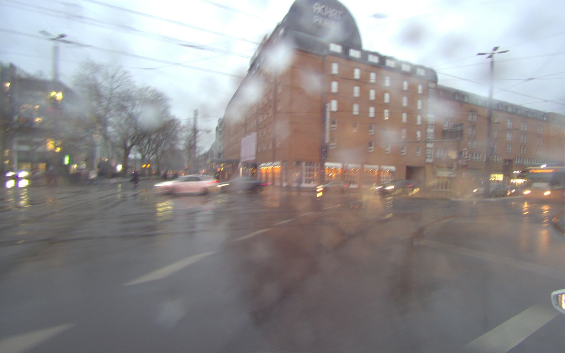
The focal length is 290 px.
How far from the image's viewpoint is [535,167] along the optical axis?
24717mm

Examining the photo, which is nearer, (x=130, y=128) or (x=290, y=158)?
(x=290, y=158)

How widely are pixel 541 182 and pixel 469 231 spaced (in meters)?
22.9

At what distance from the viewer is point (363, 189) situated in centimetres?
4830

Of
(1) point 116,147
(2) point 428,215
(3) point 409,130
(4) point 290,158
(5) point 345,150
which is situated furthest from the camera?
(1) point 116,147

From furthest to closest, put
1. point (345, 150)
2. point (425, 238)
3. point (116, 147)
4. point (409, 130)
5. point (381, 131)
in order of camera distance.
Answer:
1. point (116, 147)
2. point (409, 130)
3. point (381, 131)
4. point (345, 150)
5. point (425, 238)

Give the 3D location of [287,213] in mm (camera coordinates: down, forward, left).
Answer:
(1218, 10619, -119)

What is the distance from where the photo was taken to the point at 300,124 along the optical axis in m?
42.2

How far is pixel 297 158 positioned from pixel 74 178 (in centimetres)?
2821

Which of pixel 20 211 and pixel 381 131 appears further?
pixel 381 131

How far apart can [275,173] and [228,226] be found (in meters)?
39.5

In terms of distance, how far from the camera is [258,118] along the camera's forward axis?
5777 cm

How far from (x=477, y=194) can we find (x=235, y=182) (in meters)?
24.5

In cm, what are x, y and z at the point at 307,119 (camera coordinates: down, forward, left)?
(-840, 4282, -346)

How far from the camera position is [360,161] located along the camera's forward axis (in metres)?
47.5

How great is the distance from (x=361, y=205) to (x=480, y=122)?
206 ft

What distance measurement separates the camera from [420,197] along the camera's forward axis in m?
24.1

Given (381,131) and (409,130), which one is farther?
(409,130)

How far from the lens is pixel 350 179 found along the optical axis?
155 feet

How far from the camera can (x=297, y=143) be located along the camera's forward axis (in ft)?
138

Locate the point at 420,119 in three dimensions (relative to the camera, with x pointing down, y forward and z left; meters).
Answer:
(-10.50, 53.80, -25.32)

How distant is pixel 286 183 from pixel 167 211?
3151 centimetres

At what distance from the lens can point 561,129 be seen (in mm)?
78200
